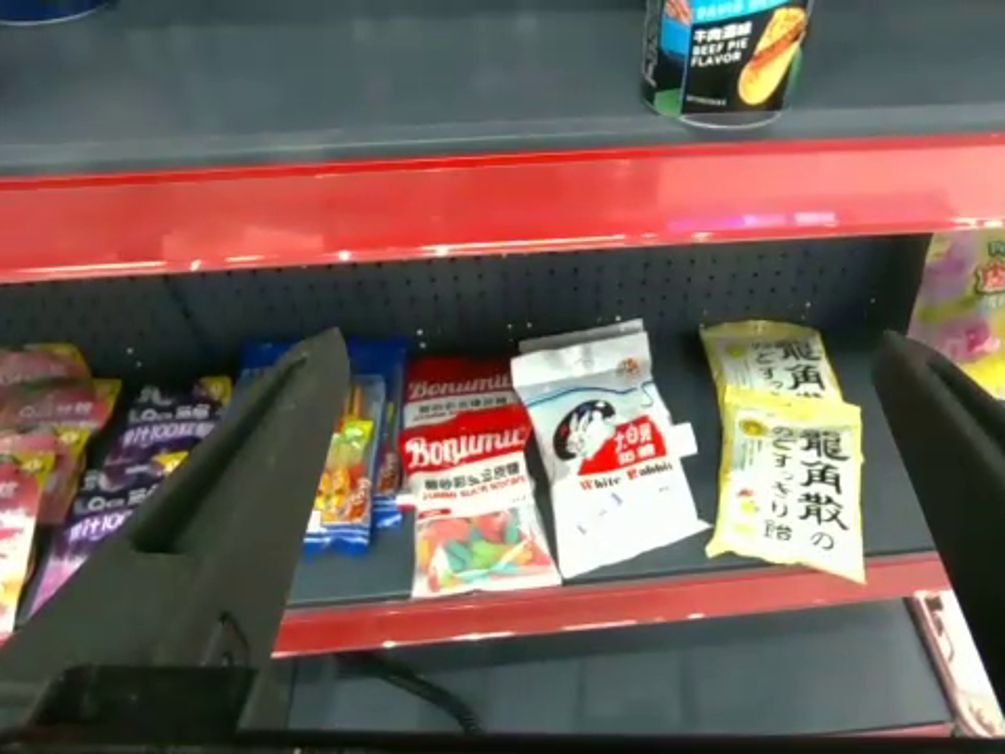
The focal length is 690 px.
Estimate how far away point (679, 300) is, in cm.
75.5
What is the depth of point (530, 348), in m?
0.742
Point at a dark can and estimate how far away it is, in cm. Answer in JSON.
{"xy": [729, 59], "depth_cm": 26.7}
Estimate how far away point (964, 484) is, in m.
0.095
